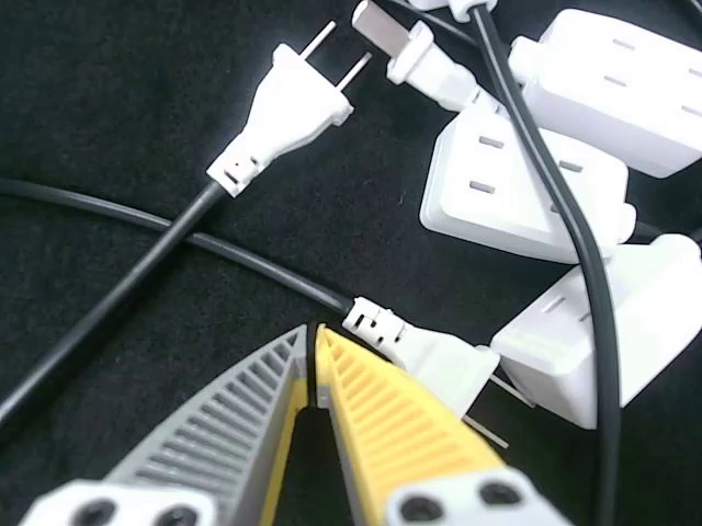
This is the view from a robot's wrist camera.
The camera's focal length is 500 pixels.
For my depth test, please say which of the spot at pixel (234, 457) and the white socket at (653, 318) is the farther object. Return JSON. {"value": "white socket at (653, 318)"}
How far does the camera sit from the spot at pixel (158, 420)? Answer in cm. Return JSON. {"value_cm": 12.7}
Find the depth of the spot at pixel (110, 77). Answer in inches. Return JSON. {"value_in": 5.1}
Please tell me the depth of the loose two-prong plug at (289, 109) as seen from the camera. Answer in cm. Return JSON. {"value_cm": 12.4}
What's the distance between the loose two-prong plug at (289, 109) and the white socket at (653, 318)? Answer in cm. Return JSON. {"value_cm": 10.0}
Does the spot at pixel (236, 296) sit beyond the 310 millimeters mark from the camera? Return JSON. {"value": false}
